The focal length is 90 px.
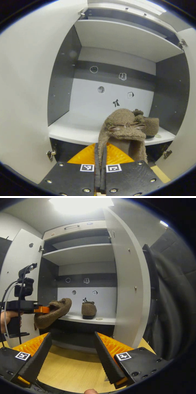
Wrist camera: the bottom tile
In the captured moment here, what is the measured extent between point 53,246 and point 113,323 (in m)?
0.790

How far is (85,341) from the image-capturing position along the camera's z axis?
0.477m

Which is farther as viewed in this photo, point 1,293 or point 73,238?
point 73,238

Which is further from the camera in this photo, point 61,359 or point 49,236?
point 49,236

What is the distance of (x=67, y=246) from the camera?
0.620 meters

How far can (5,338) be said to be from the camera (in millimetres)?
189

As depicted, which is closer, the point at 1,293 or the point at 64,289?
the point at 1,293

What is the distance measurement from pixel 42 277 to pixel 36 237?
367 millimetres

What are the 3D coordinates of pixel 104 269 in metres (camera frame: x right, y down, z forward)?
(0.059, -0.240, 0.673)

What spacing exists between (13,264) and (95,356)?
0.785 m

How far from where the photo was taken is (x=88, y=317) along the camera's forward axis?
42.5cm

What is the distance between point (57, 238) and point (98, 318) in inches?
27.43

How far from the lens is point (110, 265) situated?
2.189 feet

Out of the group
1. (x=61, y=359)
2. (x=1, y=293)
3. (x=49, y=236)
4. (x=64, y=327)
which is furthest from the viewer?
(x=64, y=327)

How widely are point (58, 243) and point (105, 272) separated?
0.484 metres

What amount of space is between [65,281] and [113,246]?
50.3 centimetres

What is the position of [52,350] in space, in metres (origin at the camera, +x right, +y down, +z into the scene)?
(-0.272, 0.421, 0.410)

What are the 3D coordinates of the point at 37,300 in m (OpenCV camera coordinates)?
(-0.382, 0.030, 0.460)

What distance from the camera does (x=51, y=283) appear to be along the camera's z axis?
0.611 meters

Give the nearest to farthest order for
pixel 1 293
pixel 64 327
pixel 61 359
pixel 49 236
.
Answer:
pixel 1 293 → pixel 61 359 → pixel 49 236 → pixel 64 327

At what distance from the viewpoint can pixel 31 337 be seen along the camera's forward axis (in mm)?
385

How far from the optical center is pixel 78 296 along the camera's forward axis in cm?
68.7

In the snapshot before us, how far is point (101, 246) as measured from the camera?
432 mm
